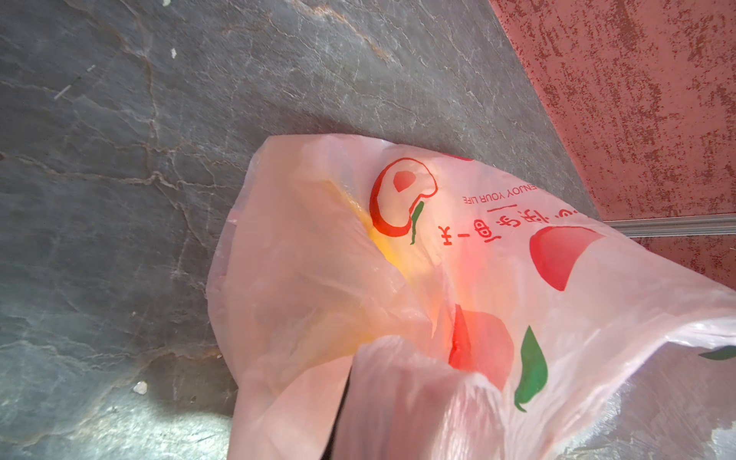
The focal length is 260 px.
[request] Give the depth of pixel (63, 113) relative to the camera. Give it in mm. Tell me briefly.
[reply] 130 mm from the camera.
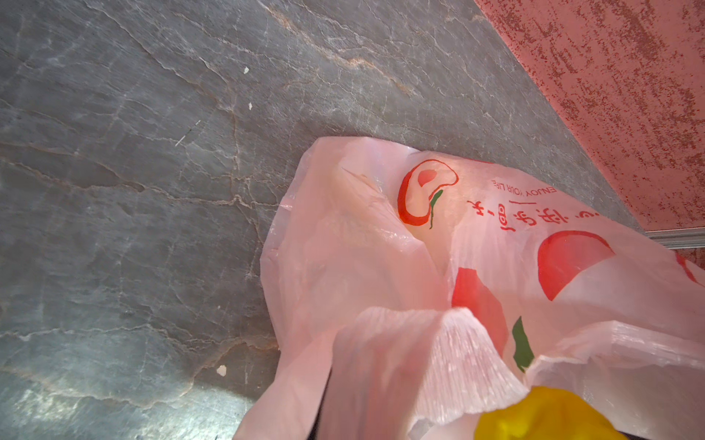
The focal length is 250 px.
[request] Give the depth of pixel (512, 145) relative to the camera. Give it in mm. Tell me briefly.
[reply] 382 mm from the camera.
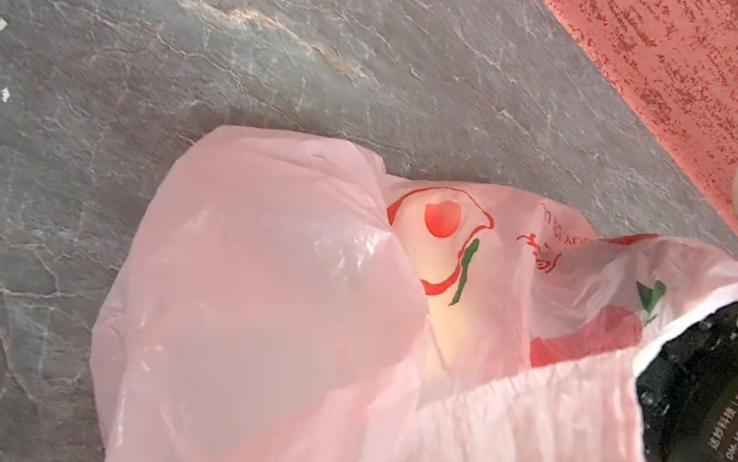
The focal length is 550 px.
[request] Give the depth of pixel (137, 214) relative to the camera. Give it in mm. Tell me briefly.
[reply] 244 mm from the camera.
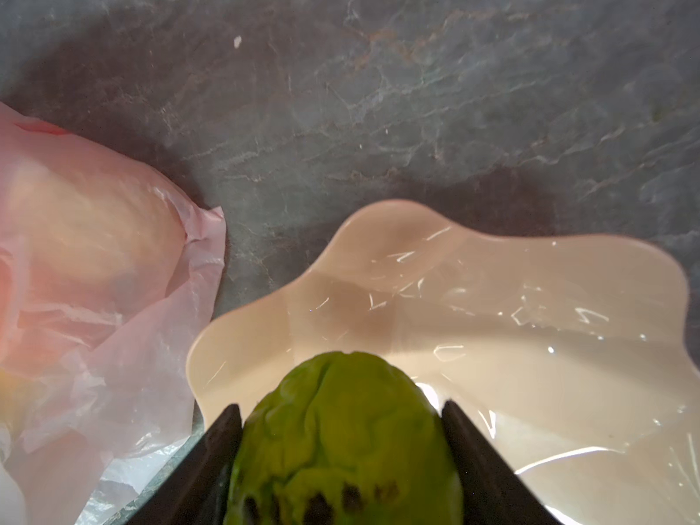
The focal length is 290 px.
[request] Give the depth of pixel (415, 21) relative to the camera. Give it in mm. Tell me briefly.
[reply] 183 mm from the camera.
